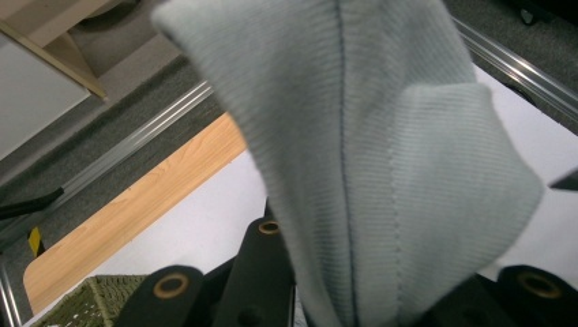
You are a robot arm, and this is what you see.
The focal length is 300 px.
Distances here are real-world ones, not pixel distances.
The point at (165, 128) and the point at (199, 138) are 0.81 m apart.
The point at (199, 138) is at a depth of 0.53 m.
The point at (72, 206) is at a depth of 1.20 m.
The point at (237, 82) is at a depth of 0.05 m.
